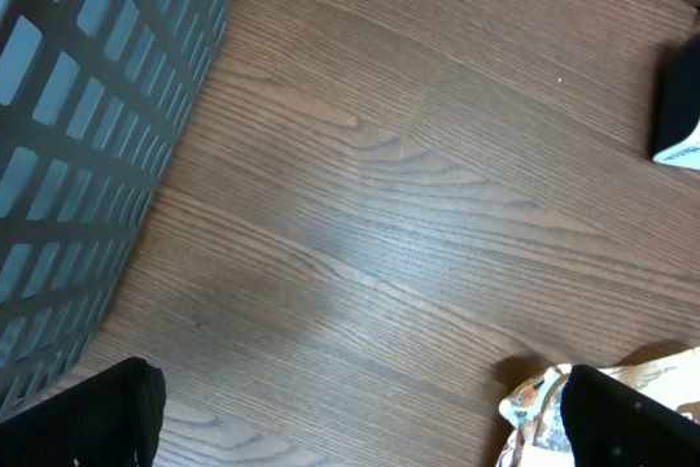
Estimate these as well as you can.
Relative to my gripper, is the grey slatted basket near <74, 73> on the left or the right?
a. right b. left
b.
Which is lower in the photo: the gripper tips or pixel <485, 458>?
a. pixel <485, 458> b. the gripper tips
a.
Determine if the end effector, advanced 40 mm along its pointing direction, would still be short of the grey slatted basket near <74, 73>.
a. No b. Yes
b.
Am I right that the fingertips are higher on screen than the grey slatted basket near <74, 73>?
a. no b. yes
a.
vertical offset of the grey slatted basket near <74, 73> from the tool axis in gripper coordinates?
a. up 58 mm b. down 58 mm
a.
